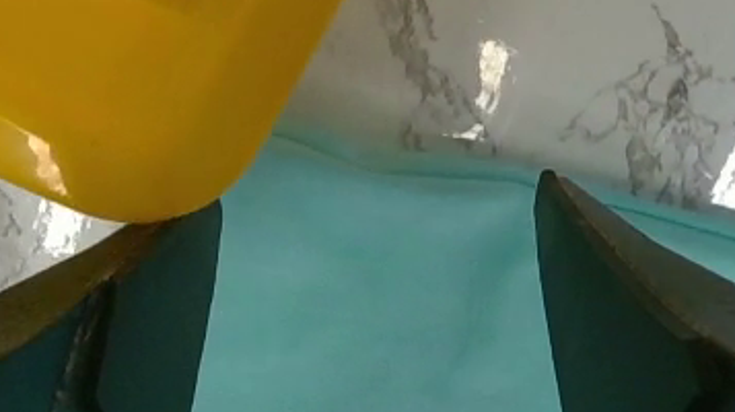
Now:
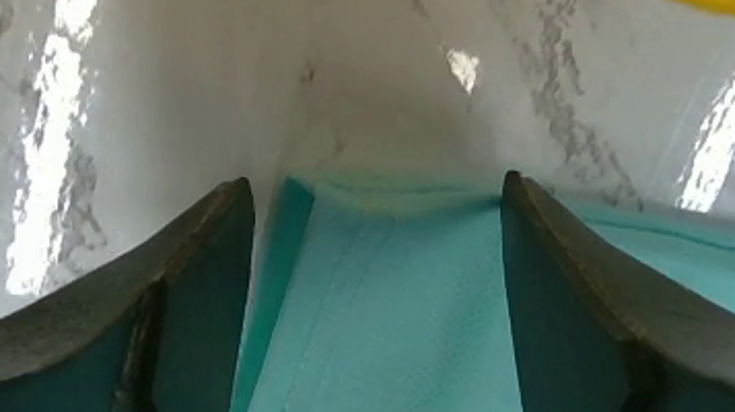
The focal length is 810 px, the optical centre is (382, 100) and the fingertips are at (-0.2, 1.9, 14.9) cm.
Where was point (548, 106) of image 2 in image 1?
[404, 49]
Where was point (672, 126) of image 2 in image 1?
[522, 76]
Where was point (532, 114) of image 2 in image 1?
[389, 55]
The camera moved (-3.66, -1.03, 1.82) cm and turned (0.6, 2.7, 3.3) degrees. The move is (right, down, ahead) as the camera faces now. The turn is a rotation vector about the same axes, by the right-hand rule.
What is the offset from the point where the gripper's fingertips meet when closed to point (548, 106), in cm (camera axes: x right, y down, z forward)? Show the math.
Same point in image 1: (404, 49)
Lens distortion: small
With the camera's turn undone = (404, 49) rotated by (-0.6, -2.7, -3.3) degrees = (363, 57)
Disparity in x = 363 − 548 = -185 px
Pixels from centre = 363 − 382 = -19 px
Depth = (focal length × move right − pixels from centre × move ahead) ÷ disparity = (810 × (-3.66) − (-19) × 1.82) ÷ (-185) = (-2964.6 − (-34.58)) ÷ (-185) = -2930.02 ÷ (-185) = 15.8 cm
Right of the camera = (x − centre x) × depth ÷ focal length = (548 − 382) × 15.8 ÷ 810 = 3.2 cm
Down from the camera = (y − centre y) × depth ÷ focal length = (106 − 100) × 15.8 ÷ 810 = 0.1 cm
From the fingertips = (right, down, depth) − fingertips = (3.2, 0.1, 15.8) − (-0.2, 1.9, 14.9) = (3.4, -1.8, 0.9) cm
Between the fingers? no
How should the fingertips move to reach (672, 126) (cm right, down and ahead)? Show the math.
Same point in image 1: (522, 76)
Lens distortion: small
With the camera's turn undone = (522, 76) rotated by (-0.6, -2.7, -3.3) degrees = (482, 78)
Disparity in x = 482 − 672 = -190 px
Pixels from centre = 482 − 382 = 100 px
Depth = (focal length × move right − pixels from centre × move ahead) ÷ disparity = (810 × (-3.66) − 100 × 1.82) ÷ (-190) = (-2964.6 − 182) ÷ (-190) = -3146.6 ÷ (-190) = 16.6 cm
Right of the camera = (x − centre x) × depth ÷ focal length = (672 − 382) × 16.6 ÷ 810 = 5.9 cm
Down from the camera = (y − centre y) × depth ÷ focal length = (126 − 100) × 16.6 ÷ 810 = 0.5 cm
From the fingertips = (right, down, depth) − fingertips = (5.9, 0.5, 16.6) − (-0.2, 1.9, 14.9) = (6.1, -1.4, 1.7) cm
Between the fingers? no
